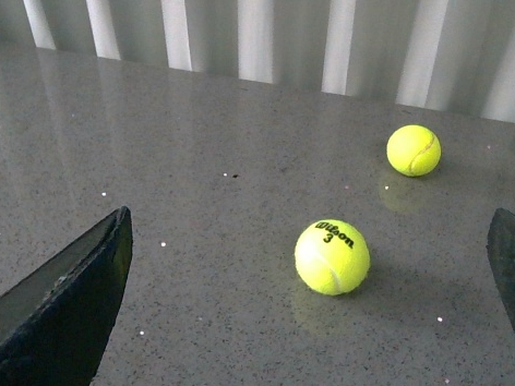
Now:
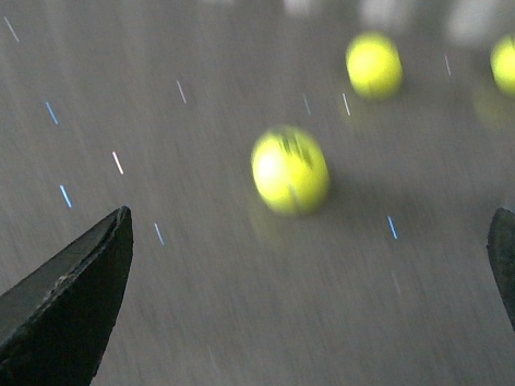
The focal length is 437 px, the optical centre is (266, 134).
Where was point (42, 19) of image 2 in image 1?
[100, 104]
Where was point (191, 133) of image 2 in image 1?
[233, 213]
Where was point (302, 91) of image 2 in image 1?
[342, 171]
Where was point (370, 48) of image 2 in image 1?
[409, 129]
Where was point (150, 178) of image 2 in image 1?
[192, 256]
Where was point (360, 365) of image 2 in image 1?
out of view
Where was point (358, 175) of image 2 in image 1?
[400, 257]
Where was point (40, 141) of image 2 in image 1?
[92, 218]
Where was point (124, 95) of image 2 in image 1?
[171, 175]
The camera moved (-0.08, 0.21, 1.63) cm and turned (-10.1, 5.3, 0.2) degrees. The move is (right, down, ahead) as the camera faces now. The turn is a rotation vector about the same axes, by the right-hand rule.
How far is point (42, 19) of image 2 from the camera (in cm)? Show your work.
In image 1: (100, 104)
Lens distortion: small
Without the rotation = (100, 104) rotated by (10.1, -5.3, -0.2) degrees = (46, 23)
Disparity in x = 46 - 42 = 4 px, too small to triangulate
Estimated depth ≈ 63.5 cm
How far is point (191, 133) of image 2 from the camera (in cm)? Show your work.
In image 1: (233, 213)
Lens distortion: small
Without the rotation = (233, 213) rotated by (10.1, -5.3, -0.2) degrees = (193, 136)
Disparity in y = 136 - 133 = 3 px, too small to triangulate
Estimated depth ≈ 47.6 cm
